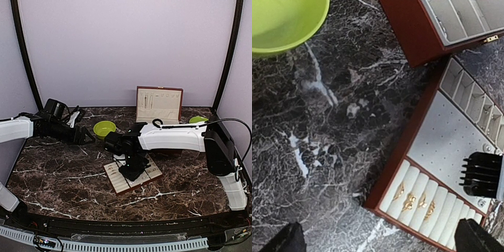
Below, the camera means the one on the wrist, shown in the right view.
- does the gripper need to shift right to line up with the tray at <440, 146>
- yep
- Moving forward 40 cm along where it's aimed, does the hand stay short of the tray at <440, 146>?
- nope
